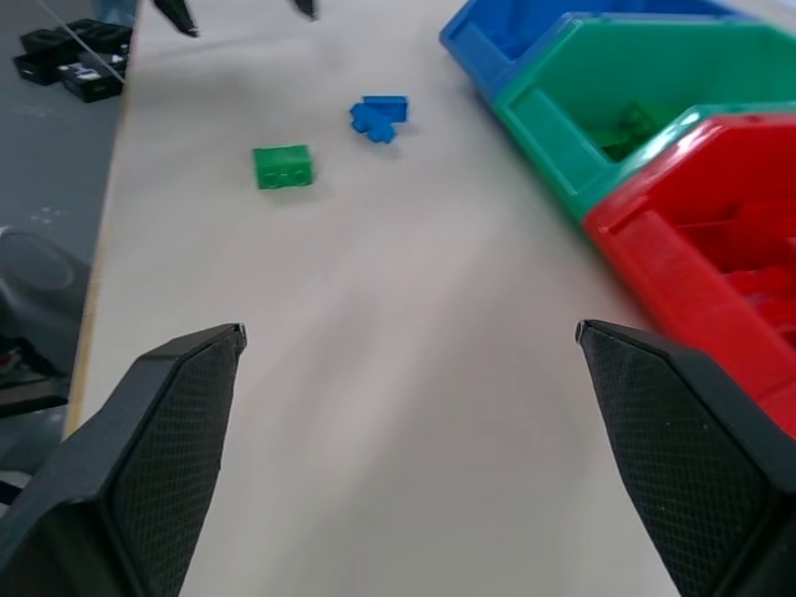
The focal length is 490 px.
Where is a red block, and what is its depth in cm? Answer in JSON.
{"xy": [719, 249], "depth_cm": 22.3}
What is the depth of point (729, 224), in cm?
22.4
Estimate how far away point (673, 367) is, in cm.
7.3
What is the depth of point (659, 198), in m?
0.216
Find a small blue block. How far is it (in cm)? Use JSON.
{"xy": [371, 123], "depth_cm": 31.5}
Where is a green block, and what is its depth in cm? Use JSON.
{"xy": [280, 167], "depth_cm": 26.8}
